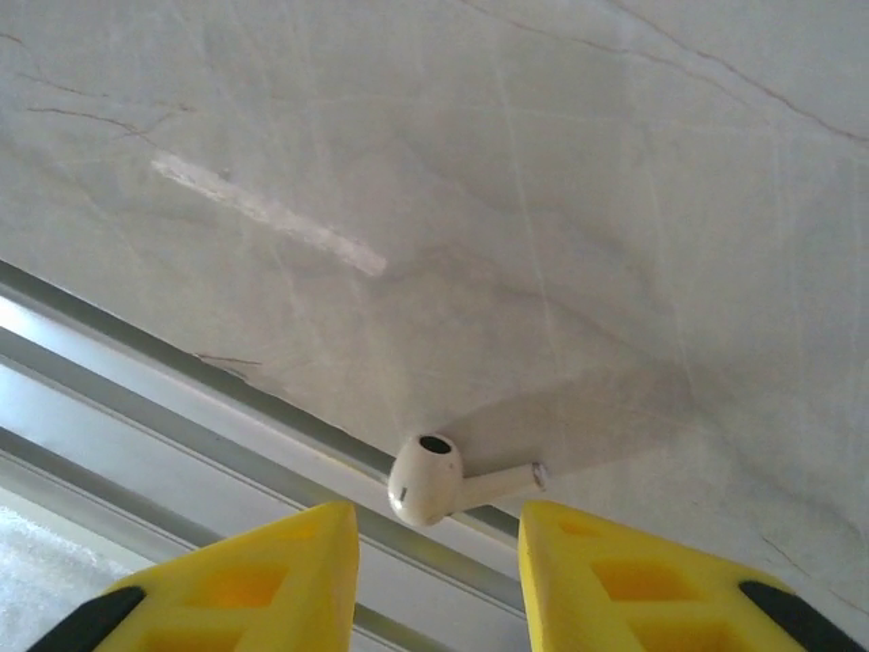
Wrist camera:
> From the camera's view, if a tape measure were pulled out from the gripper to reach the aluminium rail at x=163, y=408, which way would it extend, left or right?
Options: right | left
left
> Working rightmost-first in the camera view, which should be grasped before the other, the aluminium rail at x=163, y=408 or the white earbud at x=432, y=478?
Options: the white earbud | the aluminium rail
the white earbud
